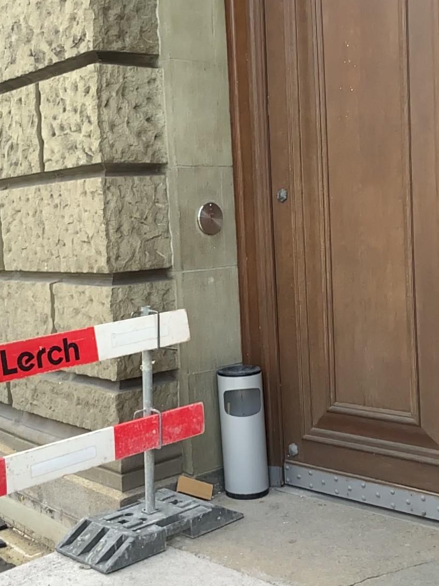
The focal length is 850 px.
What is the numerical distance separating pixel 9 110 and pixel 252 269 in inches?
62.9

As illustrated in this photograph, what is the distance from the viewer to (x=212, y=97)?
13.8 ft

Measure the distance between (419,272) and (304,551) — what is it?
4.16ft

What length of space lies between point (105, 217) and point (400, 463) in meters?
1.75

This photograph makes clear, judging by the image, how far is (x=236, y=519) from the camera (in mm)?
3878

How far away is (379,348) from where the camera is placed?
12.7ft

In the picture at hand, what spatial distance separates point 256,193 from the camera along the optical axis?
4214 mm

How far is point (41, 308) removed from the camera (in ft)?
14.7

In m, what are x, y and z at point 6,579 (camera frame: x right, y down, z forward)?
(-0.85, 1.14, 3.37)

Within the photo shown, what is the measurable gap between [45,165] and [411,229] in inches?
72.1

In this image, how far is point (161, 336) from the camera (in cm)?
361

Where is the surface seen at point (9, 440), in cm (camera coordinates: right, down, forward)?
(-118, 83, 477)

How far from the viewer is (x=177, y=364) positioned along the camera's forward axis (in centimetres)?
423

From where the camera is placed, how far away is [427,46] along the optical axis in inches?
139

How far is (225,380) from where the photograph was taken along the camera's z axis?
13.6ft

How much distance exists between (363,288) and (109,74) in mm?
1533

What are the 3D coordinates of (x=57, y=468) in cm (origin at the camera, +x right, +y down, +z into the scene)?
(-66, 72, 346)

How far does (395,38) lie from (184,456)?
219cm
